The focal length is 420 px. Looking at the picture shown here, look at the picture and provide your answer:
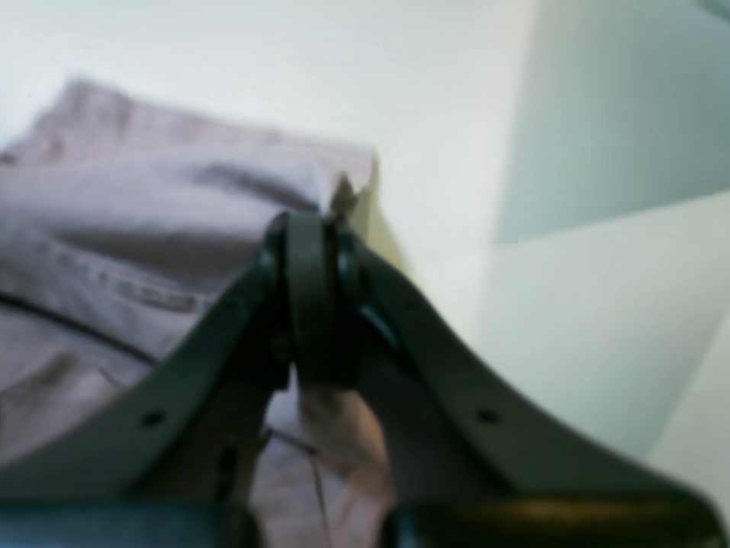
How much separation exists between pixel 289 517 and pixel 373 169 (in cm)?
17.4

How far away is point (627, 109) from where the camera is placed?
26.7 centimetres

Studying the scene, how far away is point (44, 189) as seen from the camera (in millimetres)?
167

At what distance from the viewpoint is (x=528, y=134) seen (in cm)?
25.3

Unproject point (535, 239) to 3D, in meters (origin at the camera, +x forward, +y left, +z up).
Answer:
(0.241, -0.093, 0.019)

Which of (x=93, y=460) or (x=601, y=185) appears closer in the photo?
(x=93, y=460)

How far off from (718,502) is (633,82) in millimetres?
240

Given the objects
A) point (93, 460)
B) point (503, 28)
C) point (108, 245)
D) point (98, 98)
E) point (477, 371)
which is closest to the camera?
point (93, 460)

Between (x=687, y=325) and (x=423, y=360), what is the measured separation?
24.2cm

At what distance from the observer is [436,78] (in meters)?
0.249

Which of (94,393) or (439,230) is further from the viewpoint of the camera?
(439,230)

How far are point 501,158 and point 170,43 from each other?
199 millimetres

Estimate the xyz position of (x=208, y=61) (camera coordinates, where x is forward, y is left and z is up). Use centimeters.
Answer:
(22.7, 8.8, 12.0)

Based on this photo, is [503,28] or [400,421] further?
[503,28]

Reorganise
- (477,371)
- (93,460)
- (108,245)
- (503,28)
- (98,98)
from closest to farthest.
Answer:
(93,460) < (477,371) < (108,245) < (98,98) < (503,28)

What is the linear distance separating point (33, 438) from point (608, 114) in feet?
1.131

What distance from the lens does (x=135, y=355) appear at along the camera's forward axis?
0.173 meters

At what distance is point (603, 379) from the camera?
0.231 meters

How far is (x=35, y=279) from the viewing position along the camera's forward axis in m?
0.167

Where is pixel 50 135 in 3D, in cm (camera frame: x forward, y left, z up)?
(20.0, 16.3, 7.2)

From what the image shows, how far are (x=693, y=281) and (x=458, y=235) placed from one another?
0.138m

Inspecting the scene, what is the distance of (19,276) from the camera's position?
0.549 ft

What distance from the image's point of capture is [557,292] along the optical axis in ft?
0.776
